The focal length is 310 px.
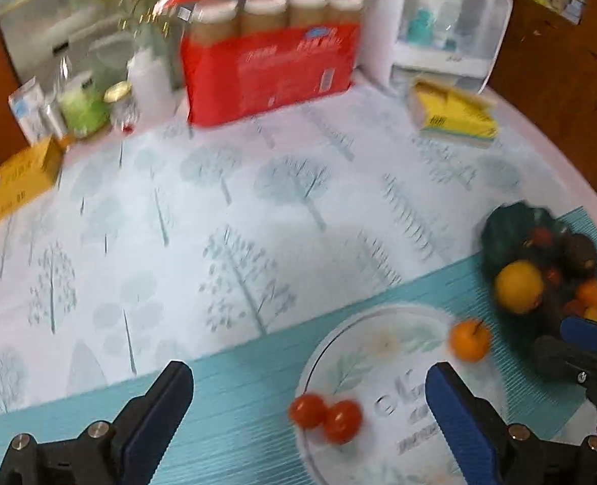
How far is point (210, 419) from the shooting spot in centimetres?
21.5

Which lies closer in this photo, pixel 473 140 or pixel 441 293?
pixel 441 293

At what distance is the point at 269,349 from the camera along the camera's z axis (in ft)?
0.827

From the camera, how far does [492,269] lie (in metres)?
0.280

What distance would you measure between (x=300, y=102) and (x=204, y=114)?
0.509 feet

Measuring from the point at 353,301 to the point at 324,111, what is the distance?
0.319 meters

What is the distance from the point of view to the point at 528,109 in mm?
1414

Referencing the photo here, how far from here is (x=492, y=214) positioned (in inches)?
12.60

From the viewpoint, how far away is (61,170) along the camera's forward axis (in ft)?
1.310

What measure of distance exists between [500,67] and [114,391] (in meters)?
2.337

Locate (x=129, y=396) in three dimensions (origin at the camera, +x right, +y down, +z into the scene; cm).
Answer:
(-15.1, 13.0, 22.0)

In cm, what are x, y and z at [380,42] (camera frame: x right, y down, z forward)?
(13.3, -34.3, 43.6)

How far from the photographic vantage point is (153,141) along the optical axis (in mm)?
421

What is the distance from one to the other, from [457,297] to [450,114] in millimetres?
283

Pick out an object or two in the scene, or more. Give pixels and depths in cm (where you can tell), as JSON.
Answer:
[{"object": "yellow carton", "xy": [19, 181]}, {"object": "dark green plate", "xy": [500, 232], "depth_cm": 31.4}, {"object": "small tangerine", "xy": [470, 341], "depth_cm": 22.7}]

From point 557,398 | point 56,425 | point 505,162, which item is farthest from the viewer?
point 505,162

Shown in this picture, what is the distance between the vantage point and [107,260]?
0.300 meters

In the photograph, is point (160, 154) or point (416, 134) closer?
point (160, 154)
